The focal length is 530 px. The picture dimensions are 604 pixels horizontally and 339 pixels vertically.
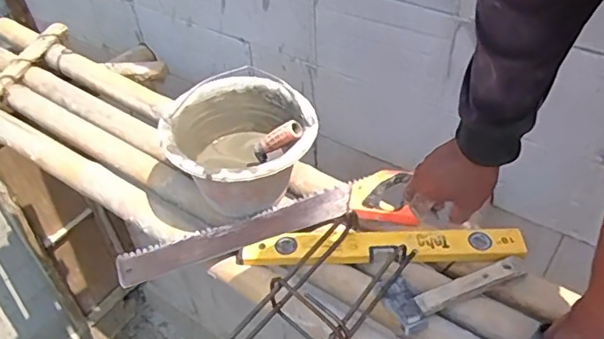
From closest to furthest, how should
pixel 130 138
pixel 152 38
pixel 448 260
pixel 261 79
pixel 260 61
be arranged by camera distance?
pixel 448 260, pixel 261 79, pixel 130 138, pixel 260 61, pixel 152 38

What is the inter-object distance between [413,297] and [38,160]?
2.829ft

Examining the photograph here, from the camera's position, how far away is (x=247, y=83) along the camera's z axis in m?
0.977

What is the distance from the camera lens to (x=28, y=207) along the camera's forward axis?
247.3cm

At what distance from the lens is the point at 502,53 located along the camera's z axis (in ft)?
1.498

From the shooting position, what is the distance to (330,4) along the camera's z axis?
1055 millimetres

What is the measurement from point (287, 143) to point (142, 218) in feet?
1.114

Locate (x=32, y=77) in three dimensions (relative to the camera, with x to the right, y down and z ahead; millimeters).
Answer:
(-676, -231, 1318)

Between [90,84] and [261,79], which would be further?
[90,84]

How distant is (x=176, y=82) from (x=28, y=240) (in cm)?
156.2

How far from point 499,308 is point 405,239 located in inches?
6.92

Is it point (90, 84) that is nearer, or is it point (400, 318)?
point (400, 318)

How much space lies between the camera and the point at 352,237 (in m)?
0.875

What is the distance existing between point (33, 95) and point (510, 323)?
1.162m

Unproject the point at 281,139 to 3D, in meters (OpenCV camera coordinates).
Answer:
(-0.033, -0.049, 0.859)

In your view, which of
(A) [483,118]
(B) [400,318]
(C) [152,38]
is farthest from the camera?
(C) [152,38]

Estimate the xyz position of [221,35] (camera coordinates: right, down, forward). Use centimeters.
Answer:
(-19.8, -33.0, 129.9)

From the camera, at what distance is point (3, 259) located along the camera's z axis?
2.452 m

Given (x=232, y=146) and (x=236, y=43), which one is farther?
(x=236, y=43)

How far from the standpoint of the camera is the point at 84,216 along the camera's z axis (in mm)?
2696

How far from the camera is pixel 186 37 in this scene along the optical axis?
138.2 cm

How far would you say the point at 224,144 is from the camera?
39.15 inches

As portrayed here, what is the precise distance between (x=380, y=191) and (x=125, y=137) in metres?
0.576
